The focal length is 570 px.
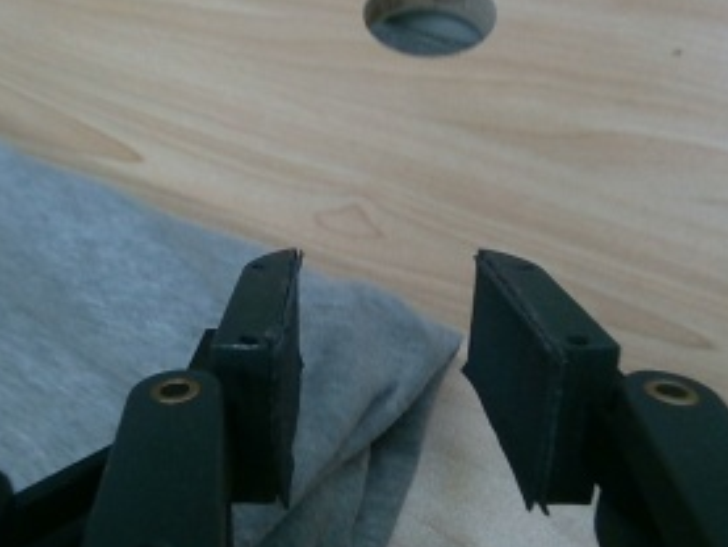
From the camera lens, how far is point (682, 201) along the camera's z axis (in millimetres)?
174

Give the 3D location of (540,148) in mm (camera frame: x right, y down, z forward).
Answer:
(56, -40, 184)

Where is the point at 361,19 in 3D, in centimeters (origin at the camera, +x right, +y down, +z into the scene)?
(-0.1, -9.7, 21.5)

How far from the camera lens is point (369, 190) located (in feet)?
0.583

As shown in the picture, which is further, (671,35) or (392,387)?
(671,35)

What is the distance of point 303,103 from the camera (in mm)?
195

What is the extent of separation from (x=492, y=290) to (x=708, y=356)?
0.095m

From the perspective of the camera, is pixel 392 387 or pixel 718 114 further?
pixel 718 114

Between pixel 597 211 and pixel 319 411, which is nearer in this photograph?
pixel 319 411

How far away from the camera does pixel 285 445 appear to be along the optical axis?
2.95 inches

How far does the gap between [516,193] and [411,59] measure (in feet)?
0.218

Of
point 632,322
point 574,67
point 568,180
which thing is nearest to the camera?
point 632,322

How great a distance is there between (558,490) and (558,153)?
131 millimetres

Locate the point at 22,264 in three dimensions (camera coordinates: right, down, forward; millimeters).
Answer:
(-65, -2, 106)

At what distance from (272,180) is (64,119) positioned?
0.265ft

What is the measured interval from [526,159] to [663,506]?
141 millimetres

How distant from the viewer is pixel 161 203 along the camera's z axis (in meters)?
0.176

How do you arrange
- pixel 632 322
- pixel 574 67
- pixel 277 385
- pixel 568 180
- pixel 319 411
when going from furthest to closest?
pixel 574 67, pixel 568 180, pixel 632 322, pixel 319 411, pixel 277 385

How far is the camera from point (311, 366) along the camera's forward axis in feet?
0.324

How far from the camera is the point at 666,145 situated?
0.605 feet

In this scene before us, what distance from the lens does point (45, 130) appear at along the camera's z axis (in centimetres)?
19.2

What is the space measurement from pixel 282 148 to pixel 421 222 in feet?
0.174

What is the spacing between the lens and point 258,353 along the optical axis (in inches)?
2.68
